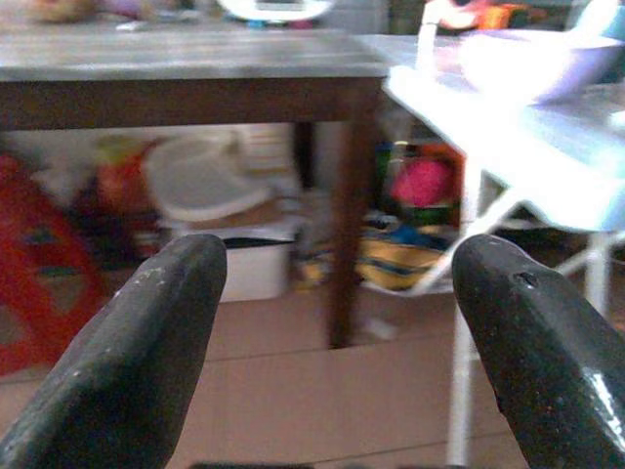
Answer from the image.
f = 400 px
How far does the camera sit from the spot at 242,428?
(A) 132.2 cm
(B) 84.3 cm
(B)
Work out how far the spot at 43,236 is from the camera's viewpoint.
(A) 99.3 cm
(B) 178.0 cm
(C) 319.0 cm
(D) 571.6 cm
(A)
What's the camera's distance to the spot at 297,21?
(A) 173.3 cm
(B) 87.9 cm
(B)
As seen in the photo, which lies farther from the camera: the spot at 307,363 or the spot at 132,355?
(A) the spot at 132,355
(B) the spot at 307,363
(B)
Estimate the camera's range to the spot at 562,424.
(A) 1.8 cm
(B) 5.9 cm
(C) 3.3 cm
(D) 1.0 cm
(B)
Give the depth of the spot at 182,283 relative to the camera.
(A) 3.2 cm
(B) 7.3 cm
(C) 2.1 cm
(D) 4.8 cm
(B)
If you measured straight from the spot at 297,21 to the spot at 43,236 with a ruler, what would you get?
(A) 52.3 cm
(B) 196.1 cm
(C) 126.2 cm
(D) 81.2 cm
(D)
What's the spatial distance between the spot at 182,283 and the spot at 132,355? [cm]
1.7 cm
